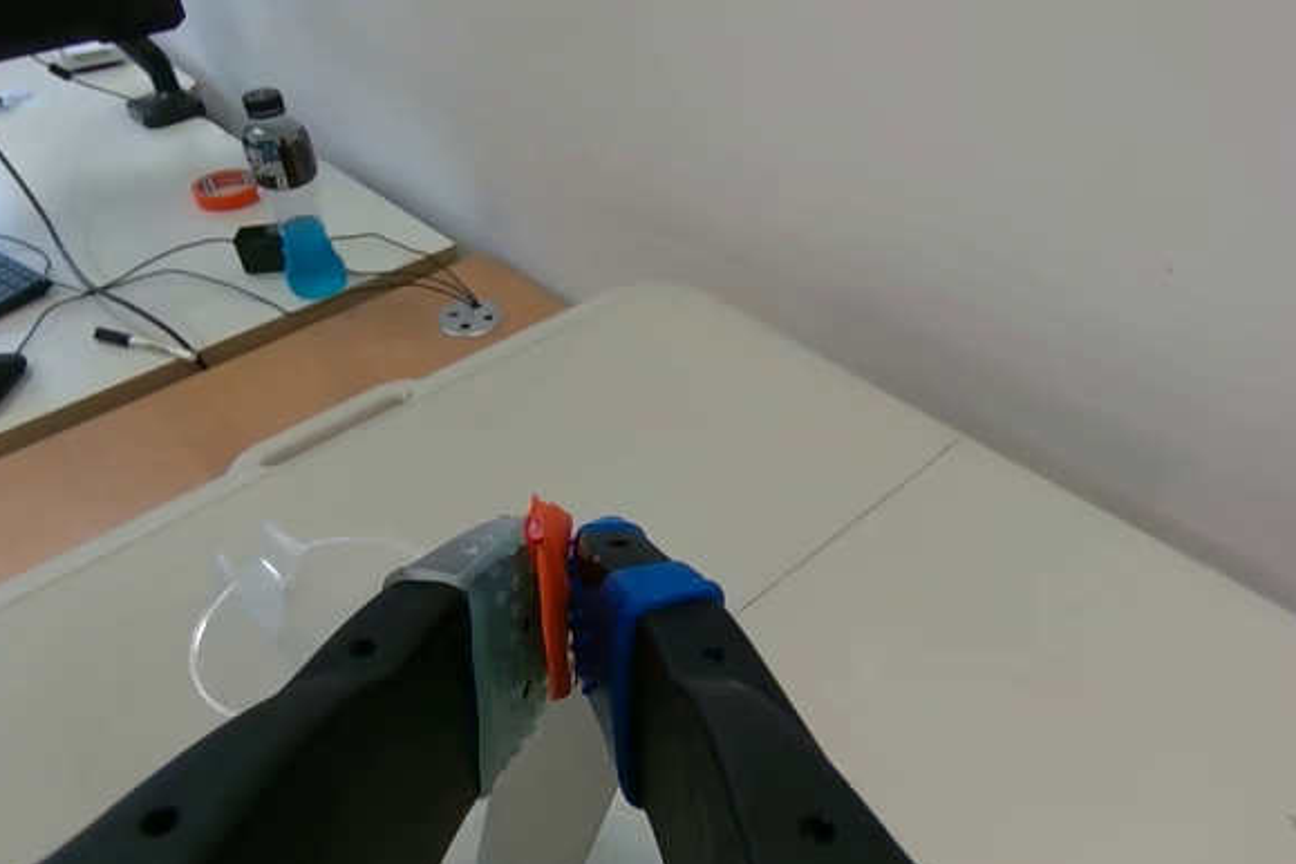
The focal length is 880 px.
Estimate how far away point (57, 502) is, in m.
0.81
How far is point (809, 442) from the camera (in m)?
0.53
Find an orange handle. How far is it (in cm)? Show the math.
Pixel: (551, 589)
Endpoints: (546, 502), (549, 697)
Apparent size = √((549 - 546)² + (697 - 502)²) = 195 px
Physical size ≈ 2.8 cm
Depth = focal length × physical size / apparent size = 880 × 2.8 / 195 = 12.6 cm
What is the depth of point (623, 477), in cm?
50.5
